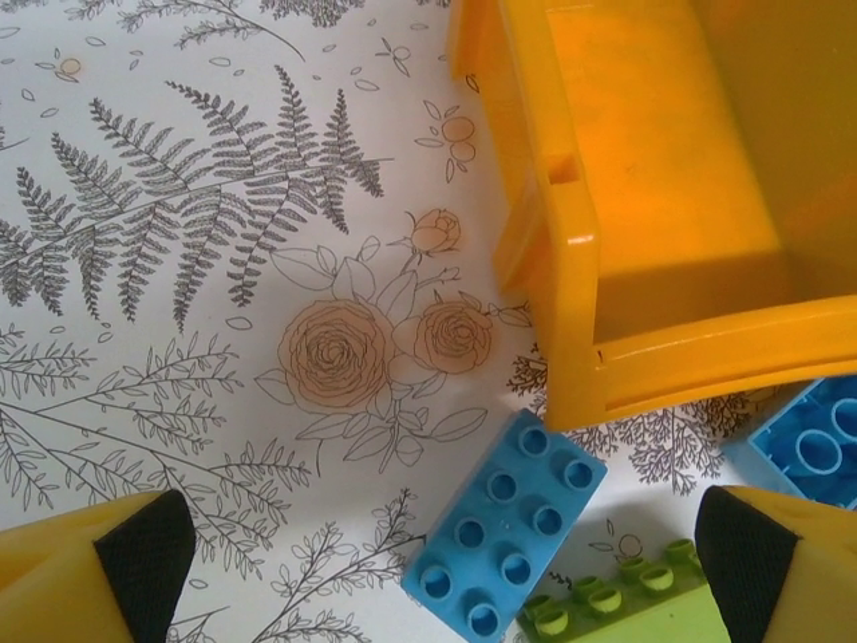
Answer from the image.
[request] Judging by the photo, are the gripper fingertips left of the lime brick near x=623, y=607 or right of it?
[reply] left
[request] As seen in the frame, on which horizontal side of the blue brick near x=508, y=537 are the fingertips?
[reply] left
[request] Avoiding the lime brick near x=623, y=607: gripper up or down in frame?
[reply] up
